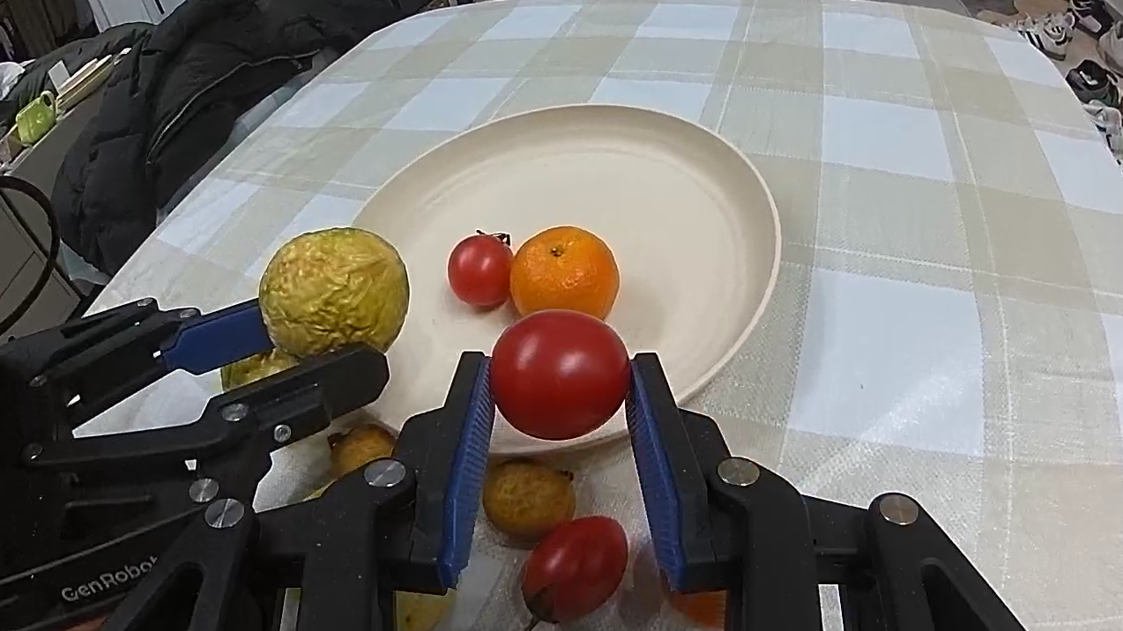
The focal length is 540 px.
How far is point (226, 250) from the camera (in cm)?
33.2
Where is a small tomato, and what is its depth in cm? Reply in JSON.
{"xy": [480, 271], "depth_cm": 22.4}
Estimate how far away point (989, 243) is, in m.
0.197
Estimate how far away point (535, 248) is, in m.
0.207
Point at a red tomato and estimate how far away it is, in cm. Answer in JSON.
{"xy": [560, 375], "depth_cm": 10.9}
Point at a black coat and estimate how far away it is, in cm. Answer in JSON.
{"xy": [198, 71], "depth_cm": 67.0}
